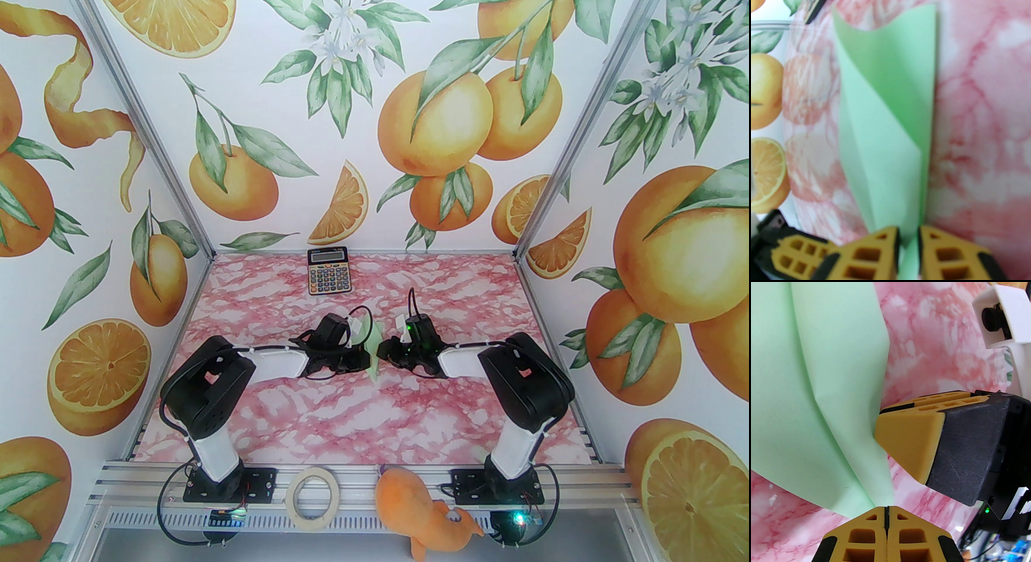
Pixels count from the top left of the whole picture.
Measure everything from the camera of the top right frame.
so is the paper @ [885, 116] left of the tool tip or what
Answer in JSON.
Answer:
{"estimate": true}
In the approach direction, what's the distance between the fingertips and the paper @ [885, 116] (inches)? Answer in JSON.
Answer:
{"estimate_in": 1.8}
